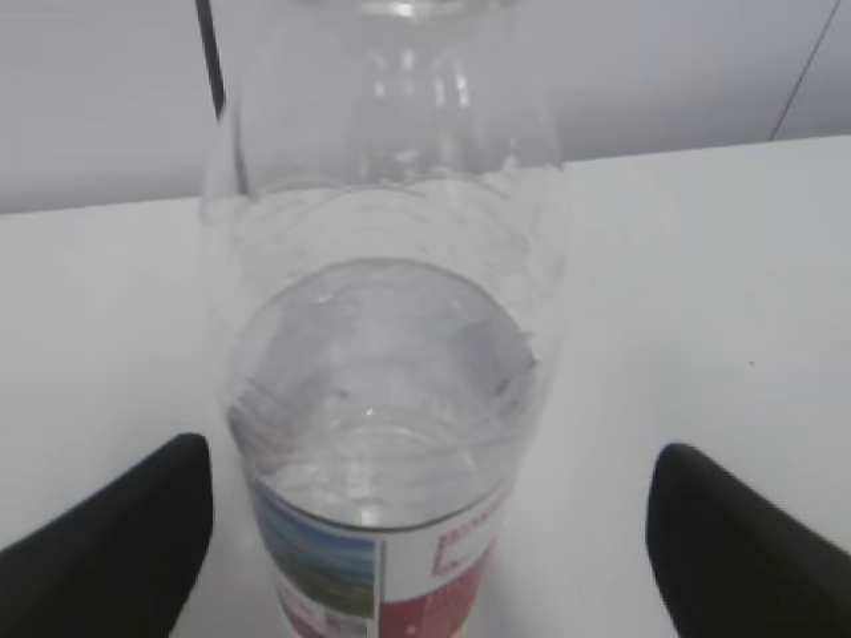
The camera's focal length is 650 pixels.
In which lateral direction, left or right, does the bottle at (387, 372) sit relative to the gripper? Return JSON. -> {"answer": "left"}
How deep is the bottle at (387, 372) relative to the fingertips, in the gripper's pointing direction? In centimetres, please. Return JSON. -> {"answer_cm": 15.6}
